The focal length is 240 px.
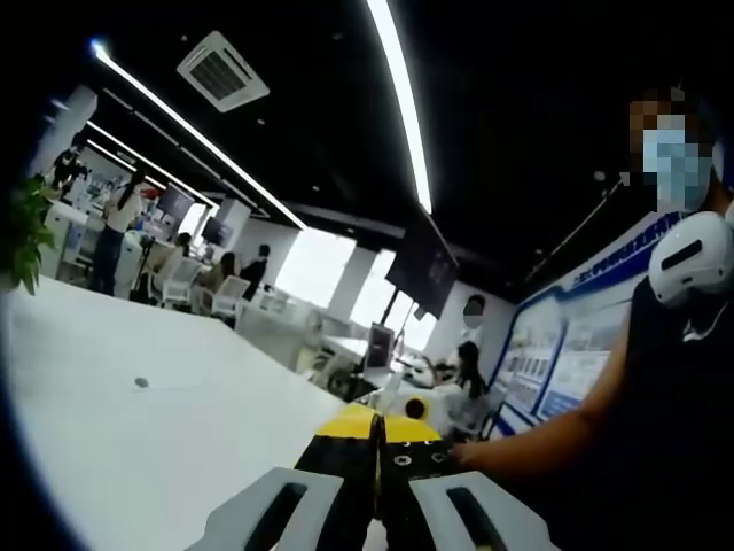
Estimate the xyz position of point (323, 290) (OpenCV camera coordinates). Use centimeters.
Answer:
(-112.8, -11.4, 488.1)

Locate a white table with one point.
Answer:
[161,435]

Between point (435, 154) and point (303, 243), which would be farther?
point (303, 243)

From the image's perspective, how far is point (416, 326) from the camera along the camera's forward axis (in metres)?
4.31

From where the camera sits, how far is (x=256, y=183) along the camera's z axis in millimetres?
3557

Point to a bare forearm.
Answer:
(539, 441)

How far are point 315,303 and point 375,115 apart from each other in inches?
146.12

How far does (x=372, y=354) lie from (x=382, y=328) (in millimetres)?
138

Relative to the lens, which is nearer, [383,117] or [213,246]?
[383,117]

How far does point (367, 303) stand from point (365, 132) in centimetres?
313.2

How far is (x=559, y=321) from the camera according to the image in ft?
6.84

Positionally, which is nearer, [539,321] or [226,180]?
[539,321]

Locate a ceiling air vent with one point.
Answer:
(225, 72)

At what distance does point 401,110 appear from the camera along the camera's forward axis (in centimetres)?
133.4

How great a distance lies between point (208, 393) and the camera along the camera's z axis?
476 millimetres

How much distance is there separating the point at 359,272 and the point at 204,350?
13.957 feet

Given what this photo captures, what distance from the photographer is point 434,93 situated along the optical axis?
4.656ft

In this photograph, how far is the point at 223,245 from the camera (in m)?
3.00

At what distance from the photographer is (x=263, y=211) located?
5.28 meters

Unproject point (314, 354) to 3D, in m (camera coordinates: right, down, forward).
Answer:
(-0.659, 0.587, 2.380)
